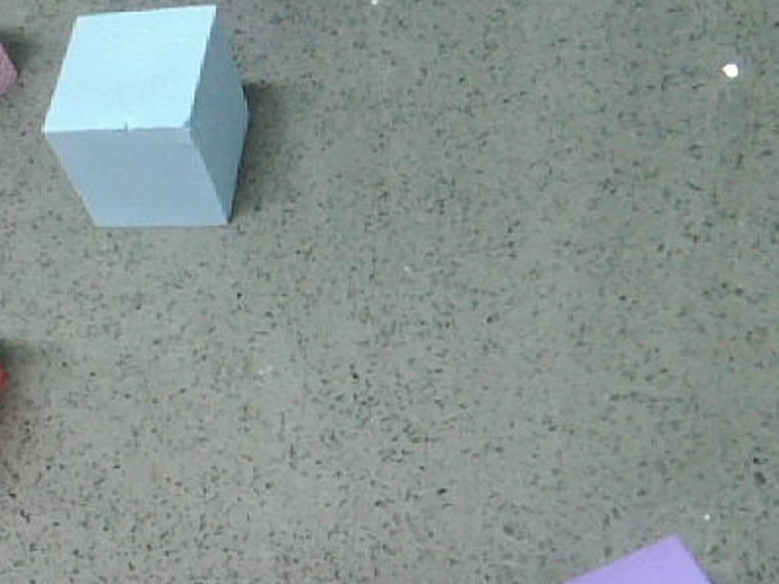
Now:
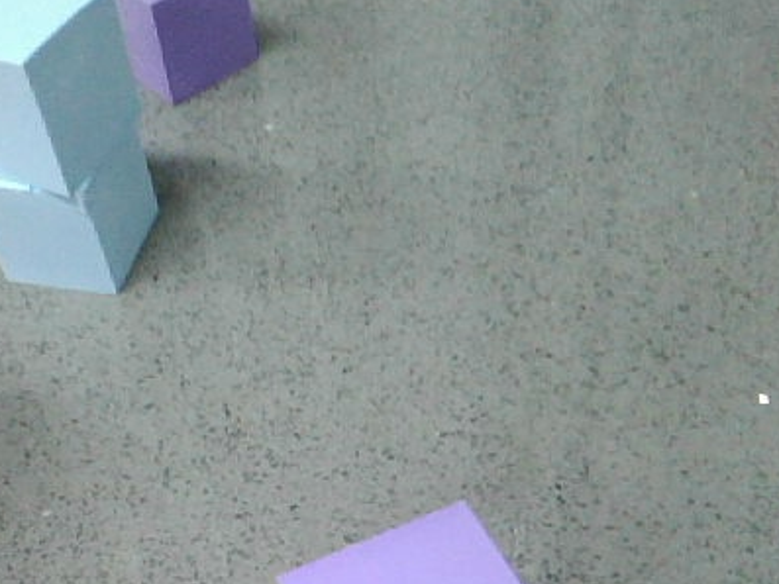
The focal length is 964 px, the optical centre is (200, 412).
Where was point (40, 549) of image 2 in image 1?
[161, 545]
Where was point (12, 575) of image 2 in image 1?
[135, 575]
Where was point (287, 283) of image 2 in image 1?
[413, 208]
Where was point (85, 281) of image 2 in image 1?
[180, 218]
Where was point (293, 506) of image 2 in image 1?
[441, 490]
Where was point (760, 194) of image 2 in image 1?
out of view
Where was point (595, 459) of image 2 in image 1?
out of view
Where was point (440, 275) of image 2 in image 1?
[597, 190]
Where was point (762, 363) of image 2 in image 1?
out of view
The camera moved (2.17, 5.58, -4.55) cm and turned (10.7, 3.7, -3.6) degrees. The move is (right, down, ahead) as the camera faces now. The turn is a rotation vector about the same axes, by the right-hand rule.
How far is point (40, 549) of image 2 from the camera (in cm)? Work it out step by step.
Match in image 1: (161, 545)
Lens distortion: small
Corrected for the turn = (161, 545) rotated by (-10.7, -3.7, 3.6) degrees = (81, 732)
Disparity in y = 732 - 549 = 183 px
Pixels from centre = 732 - 412 = 320 px
Depth = (focal length * move down - pixels from centre * move ahead) / disparity = (964 * 5.58 - 320 * (-4.55)) / 183 = (5379.12 - (-1456)) / 183 = 6835.12 / 183 = 37.4 cm
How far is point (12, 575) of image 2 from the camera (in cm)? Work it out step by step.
Match in image 1: (135, 575)
Lens distortion: small
Corrected for the turn = (135, 575) rotated by (-10.7, -3.7, 3.6) degrees = (50, 764)
Disparity in y = 764 - 575 = 189 px
Pixels from centre = 764 - 412 = 352 px
Depth = (focal length * move down - pixels from centre * move ahead) / disparity = (964 * 5.58 - 352 * (-4.55)) / 189 = (5379.12 - (-1601.6)) / 189 = 6980.72 / 189 = 36.9 cm
